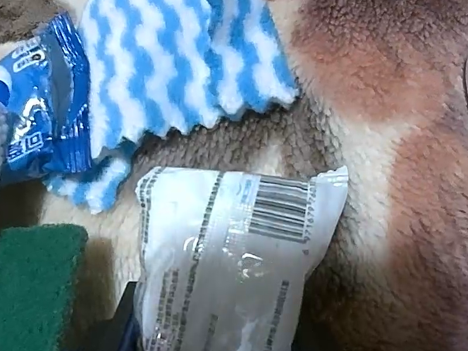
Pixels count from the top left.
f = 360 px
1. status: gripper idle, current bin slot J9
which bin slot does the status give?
Slot J9
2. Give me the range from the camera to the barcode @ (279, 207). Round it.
9 centimeters.
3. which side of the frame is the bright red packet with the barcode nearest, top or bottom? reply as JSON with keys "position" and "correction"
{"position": "bottom", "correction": "the packet with the barcode is white, not red"}
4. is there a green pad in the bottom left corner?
Yes, there is.
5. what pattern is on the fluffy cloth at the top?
Blue and white wavy stripes
